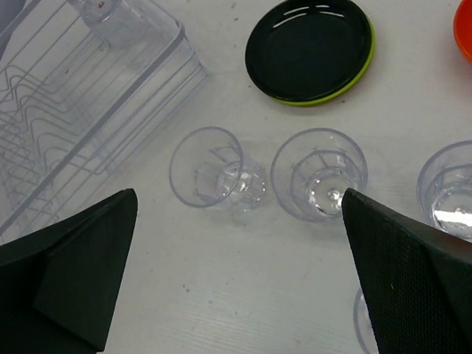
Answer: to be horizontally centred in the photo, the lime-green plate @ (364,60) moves left.
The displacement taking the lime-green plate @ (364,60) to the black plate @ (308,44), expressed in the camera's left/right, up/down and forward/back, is 5.2cm left, 3.0cm up and 4.4cm forward.
